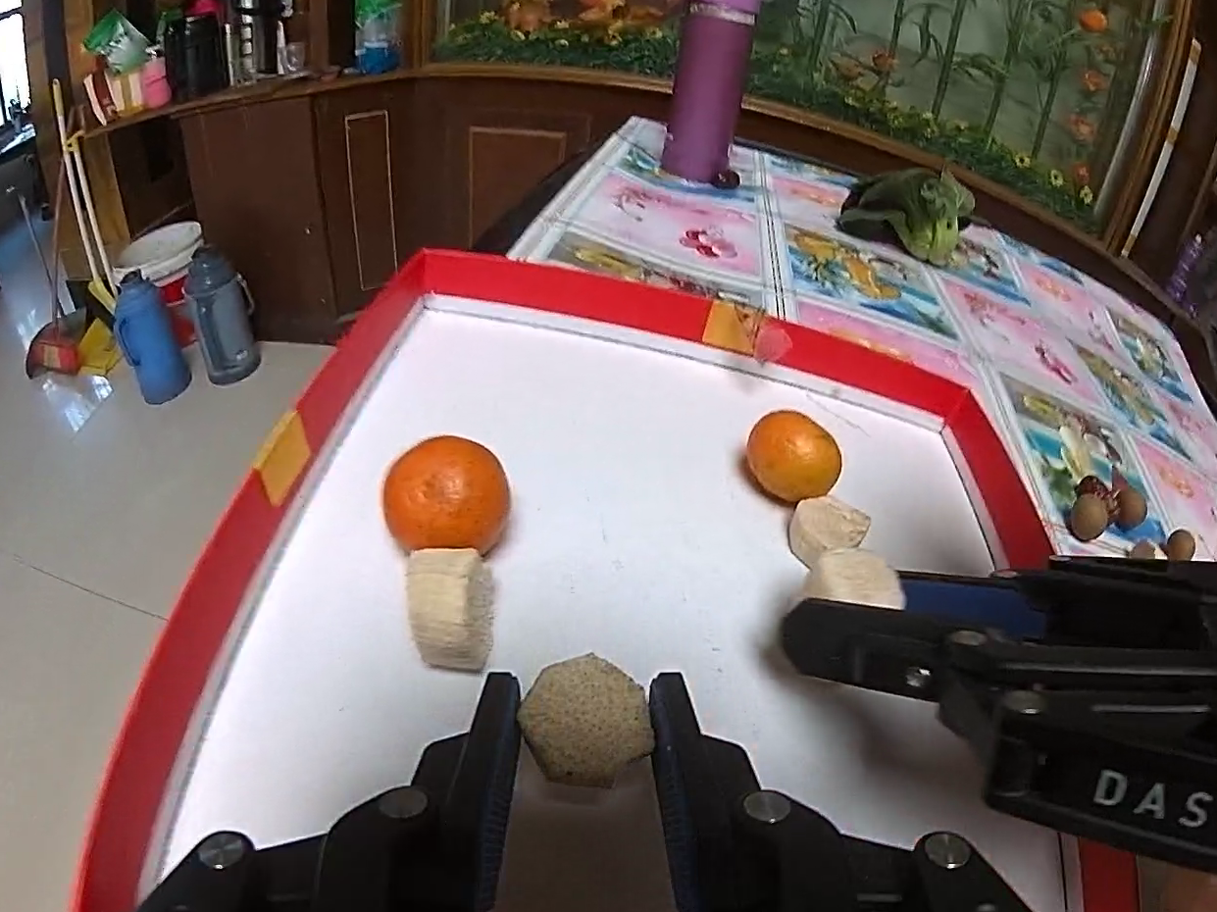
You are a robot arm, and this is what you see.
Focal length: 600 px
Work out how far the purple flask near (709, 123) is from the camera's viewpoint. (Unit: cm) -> 41cm
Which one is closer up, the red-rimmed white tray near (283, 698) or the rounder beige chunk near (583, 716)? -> the rounder beige chunk
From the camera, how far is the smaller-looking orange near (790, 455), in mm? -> 177mm
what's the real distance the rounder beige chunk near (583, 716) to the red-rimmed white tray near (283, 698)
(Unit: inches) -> 3in
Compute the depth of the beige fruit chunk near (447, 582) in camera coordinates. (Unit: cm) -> 13cm
